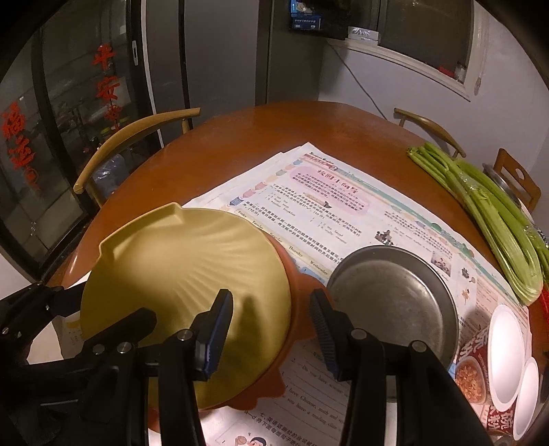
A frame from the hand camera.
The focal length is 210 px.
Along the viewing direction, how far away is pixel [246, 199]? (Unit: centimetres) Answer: 23.0
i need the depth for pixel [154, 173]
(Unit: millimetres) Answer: 262
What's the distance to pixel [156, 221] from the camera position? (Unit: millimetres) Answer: 150
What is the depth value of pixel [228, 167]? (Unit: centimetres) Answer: 26.9
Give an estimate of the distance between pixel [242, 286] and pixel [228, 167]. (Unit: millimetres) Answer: 186
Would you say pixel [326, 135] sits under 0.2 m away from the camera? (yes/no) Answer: No
